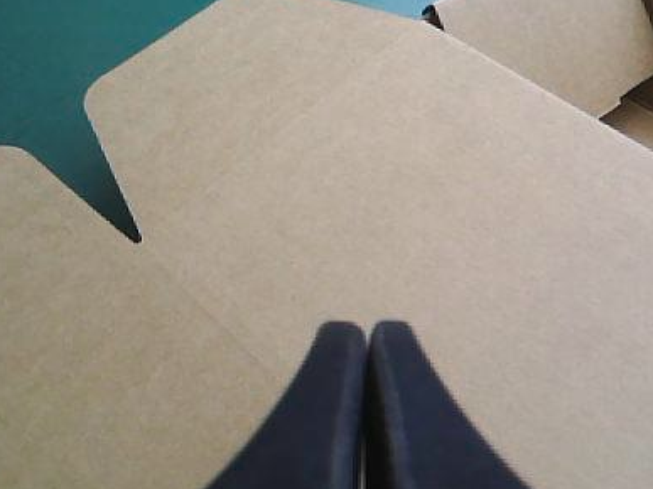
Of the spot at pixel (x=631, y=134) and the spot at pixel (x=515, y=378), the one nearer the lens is the spot at pixel (x=515, y=378).
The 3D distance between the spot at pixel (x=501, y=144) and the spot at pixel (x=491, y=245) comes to 5.6 centimeters.
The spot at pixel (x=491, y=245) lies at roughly 34.6 centimeters from the camera.
